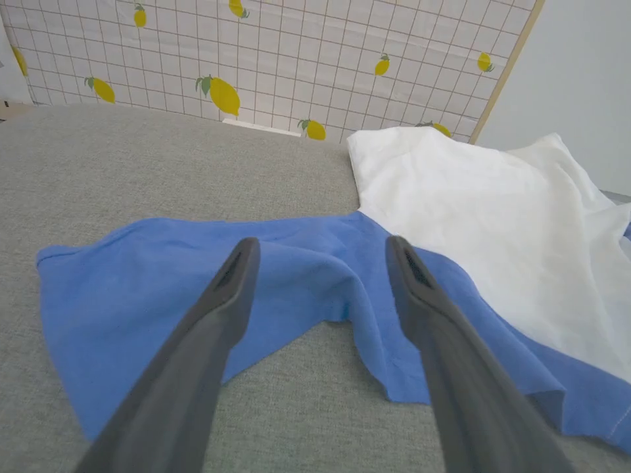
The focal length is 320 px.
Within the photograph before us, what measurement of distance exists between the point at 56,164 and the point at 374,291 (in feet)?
0.969

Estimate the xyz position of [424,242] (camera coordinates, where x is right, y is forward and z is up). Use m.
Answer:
(0.086, 0.258, -0.004)

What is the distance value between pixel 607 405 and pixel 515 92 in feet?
3.363

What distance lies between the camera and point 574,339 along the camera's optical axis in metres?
0.204

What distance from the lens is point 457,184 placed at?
324mm

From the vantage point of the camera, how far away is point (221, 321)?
8.0 centimetres

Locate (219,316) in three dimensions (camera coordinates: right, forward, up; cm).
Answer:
(-2.4, 8.0, -2.0)

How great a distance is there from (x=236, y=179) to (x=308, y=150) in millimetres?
112

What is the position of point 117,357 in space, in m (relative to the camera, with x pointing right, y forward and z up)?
(-0.090, 0.146, -0.056)

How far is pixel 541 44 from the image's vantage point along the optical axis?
847mm

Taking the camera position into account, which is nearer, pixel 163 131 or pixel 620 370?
pixel 620 370

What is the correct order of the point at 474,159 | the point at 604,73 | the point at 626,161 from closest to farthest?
the point at 474,159, the point at 604,73, the point at 626,161

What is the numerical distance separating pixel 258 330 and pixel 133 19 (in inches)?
35.69

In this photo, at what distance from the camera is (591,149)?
3.384ft

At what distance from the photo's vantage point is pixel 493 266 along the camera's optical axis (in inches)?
9.78

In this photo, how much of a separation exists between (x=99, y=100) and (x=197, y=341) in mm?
1083

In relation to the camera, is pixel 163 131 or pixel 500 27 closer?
pixel 163 131

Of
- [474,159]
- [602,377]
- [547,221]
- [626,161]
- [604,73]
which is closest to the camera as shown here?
[602,377]

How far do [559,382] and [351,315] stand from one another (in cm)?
11.2

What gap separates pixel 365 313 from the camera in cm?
18.1

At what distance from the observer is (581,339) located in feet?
0.667

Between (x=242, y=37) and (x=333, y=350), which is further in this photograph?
(x=242, y=37)

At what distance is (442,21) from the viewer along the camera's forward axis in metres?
0.704
